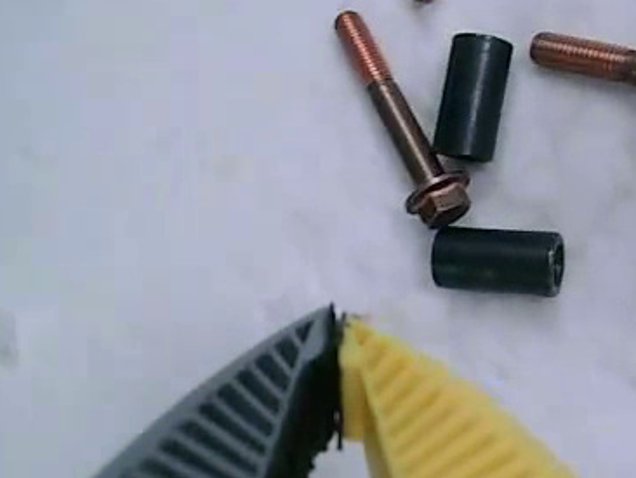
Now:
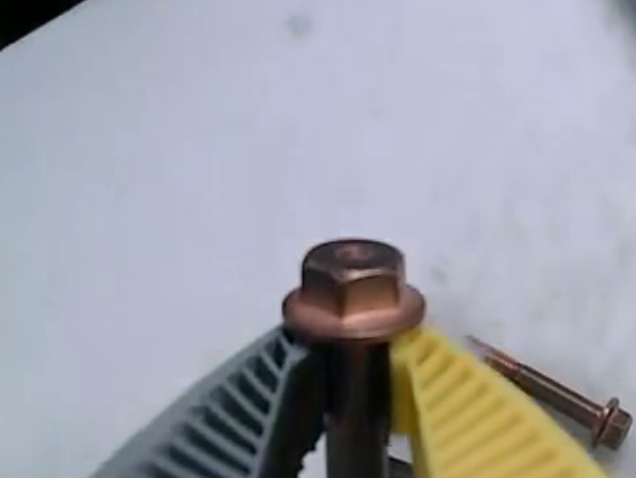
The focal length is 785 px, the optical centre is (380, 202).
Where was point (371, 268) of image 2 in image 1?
moved
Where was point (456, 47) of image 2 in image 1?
out of view
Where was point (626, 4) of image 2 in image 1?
out of view
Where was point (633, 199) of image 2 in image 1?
out of view
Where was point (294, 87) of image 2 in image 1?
out of view
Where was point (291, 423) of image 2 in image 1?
on the gripper
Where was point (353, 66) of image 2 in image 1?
out of view
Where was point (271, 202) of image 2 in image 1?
out of view
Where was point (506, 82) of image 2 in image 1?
out of view
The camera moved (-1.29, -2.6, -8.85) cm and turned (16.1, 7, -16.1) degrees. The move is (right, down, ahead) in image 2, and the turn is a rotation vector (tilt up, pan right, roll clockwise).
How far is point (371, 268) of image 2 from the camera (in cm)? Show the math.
Same point in image 1: it moved, so can't triangulate
Estimated depth ≈ 11.2 cm
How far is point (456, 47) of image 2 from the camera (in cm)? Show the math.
Same point in image 1: out of view, so can't triangulate
Estimated depth ≈ 33.8 cm
